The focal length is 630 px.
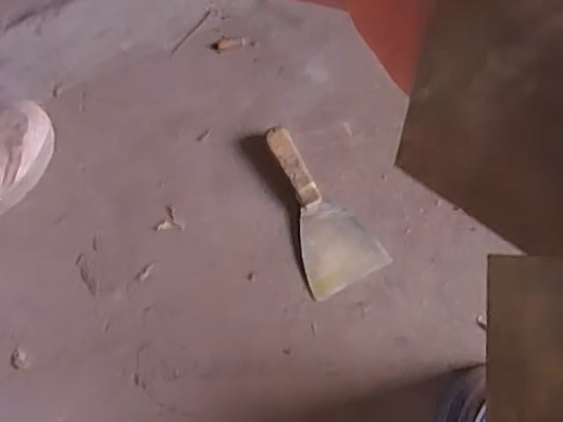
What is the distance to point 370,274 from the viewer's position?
0.715m

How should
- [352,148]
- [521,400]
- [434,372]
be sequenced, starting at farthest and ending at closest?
[352,148]
[434,372]
[521,400]

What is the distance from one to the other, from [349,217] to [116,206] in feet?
0.912

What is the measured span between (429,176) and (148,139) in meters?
0.609

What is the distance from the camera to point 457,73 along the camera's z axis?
21.0 cm

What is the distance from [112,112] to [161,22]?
0.132 m

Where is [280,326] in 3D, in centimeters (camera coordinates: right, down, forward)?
(-0.1, 13.0, 71.3)

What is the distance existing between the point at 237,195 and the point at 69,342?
0.251 metres

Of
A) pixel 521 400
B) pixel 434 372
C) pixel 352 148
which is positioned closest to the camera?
pixel 521 400

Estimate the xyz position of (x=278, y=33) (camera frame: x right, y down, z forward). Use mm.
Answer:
(-3, -222, 797)

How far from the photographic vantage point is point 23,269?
762 millimetres

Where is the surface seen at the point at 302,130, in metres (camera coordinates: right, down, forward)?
(0.026, -0.097, 0.767)

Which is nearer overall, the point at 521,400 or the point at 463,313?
the point at 521,400

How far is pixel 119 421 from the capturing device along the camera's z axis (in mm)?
712

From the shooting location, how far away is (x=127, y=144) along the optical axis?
78.3 cm

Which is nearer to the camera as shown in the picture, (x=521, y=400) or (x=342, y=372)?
(x=521, y=400)

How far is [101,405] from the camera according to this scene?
71.7cm

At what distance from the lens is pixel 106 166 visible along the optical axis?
2.561ft

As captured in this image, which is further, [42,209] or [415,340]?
[42,209]

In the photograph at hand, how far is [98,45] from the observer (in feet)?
2.687

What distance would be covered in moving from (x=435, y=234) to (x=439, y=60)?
53.0cm

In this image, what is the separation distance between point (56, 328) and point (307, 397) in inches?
11.56

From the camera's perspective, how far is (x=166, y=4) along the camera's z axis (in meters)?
0.819
